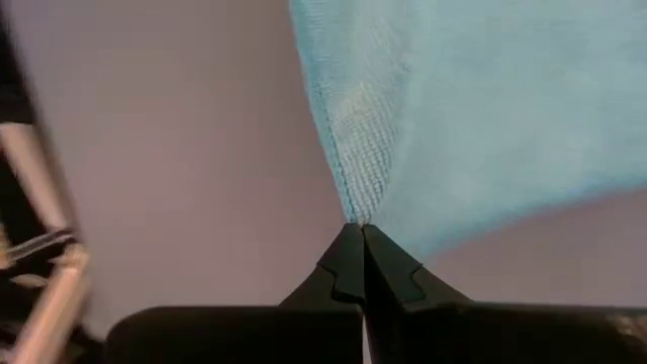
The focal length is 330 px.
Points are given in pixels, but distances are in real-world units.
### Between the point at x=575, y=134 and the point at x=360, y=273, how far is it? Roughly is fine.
5 inches.

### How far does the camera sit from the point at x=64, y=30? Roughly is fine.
9 inches.

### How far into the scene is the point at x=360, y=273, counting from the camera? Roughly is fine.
3 inches.

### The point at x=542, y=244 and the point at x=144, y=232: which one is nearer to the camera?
The point at x=542, y=244.

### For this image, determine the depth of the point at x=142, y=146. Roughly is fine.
9 inches.

